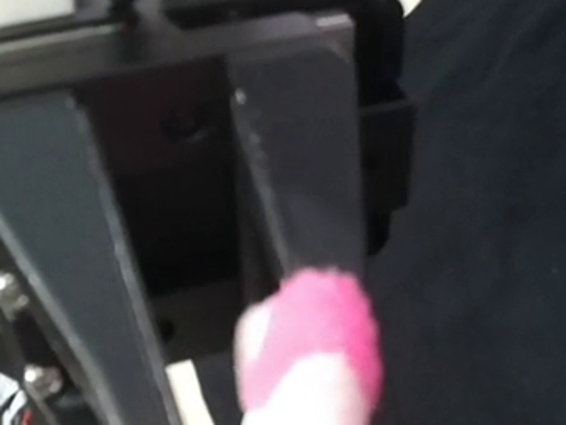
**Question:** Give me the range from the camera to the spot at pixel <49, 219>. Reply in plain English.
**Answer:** Close to 11.6 cm.

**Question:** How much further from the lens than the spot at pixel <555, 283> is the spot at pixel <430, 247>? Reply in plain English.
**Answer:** Something like 6.4 cm.

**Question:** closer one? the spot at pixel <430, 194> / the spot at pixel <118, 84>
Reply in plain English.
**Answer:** The spot at pixel <118, 84> is the nearer one.

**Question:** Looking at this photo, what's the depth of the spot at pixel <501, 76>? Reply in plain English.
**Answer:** The depth is 38.8 cm.

